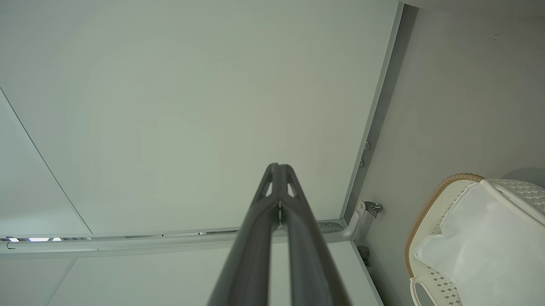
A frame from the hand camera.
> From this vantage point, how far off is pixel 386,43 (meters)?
0.615 m
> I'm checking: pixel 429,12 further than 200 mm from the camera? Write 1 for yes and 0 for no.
1
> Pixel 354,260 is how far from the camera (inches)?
32.0 in
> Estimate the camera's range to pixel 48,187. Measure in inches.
28.4 in
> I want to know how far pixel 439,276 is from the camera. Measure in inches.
17.4 in
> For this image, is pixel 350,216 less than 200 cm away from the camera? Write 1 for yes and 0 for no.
1
